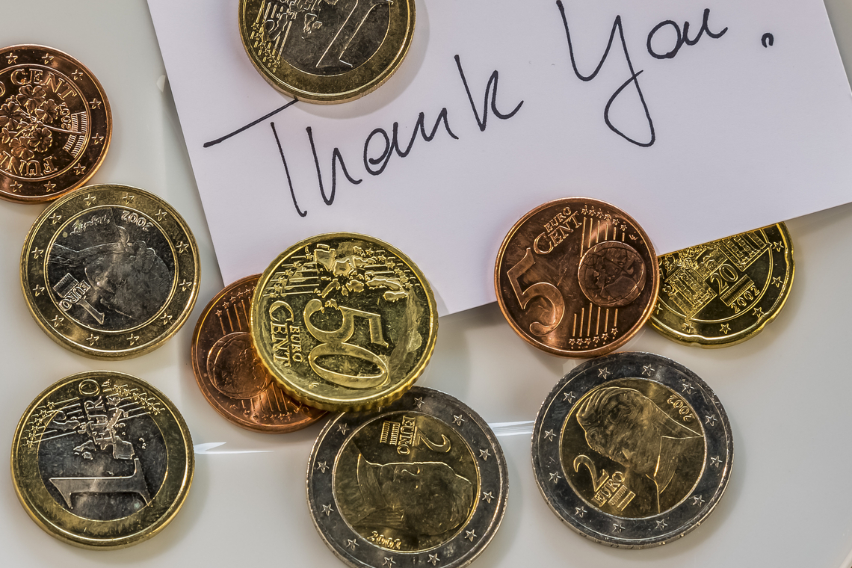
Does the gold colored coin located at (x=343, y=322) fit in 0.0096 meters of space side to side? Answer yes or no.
no
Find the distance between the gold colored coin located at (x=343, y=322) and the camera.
0.150 meters
